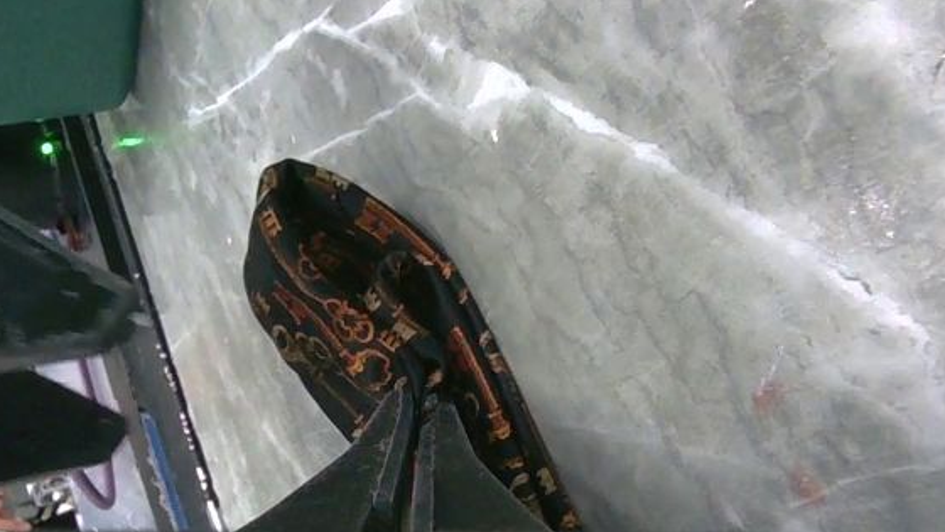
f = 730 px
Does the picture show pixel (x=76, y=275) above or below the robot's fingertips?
above
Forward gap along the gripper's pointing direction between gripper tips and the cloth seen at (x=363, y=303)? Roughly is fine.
2 centimeters
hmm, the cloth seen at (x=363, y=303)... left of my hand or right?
left
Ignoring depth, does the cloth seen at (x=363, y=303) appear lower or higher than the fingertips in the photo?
higher
